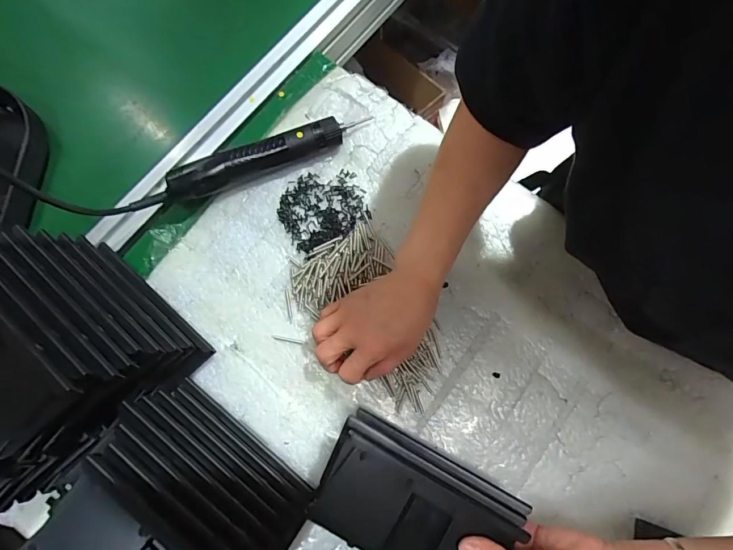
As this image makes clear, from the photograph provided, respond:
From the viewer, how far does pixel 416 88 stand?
3.804ft

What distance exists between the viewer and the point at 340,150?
1.568ft

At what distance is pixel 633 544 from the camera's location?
310mm

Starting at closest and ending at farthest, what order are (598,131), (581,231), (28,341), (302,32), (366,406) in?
(28,341) < (598,131) < (581,231) < (366,406) < (302,32)

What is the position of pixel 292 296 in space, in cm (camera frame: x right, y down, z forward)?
(-8.0, 2.3, 44.0)

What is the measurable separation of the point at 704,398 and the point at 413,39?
129.1 cm

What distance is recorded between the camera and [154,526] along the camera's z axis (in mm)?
278

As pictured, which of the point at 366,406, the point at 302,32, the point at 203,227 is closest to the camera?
the point at 366,406

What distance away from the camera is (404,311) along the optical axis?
1.222ft

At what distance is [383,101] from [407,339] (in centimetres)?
29.4

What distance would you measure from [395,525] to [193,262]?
327 millimetres

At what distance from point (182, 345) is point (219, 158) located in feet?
0.656

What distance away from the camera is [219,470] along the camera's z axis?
0.338 meters

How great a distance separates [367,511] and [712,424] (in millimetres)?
366

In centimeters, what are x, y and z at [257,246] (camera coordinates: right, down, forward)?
(-12.1, -3.2, 45.4)

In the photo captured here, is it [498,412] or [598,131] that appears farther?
[498,412]

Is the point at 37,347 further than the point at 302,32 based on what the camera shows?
No

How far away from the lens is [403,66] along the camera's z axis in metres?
1.101

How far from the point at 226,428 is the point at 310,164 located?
295 millimetres

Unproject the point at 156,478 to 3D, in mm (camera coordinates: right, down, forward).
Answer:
(-155, 150, 301)

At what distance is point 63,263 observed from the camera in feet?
1.226

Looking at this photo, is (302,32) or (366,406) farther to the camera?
(302,32)

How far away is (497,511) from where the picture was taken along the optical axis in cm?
33.9
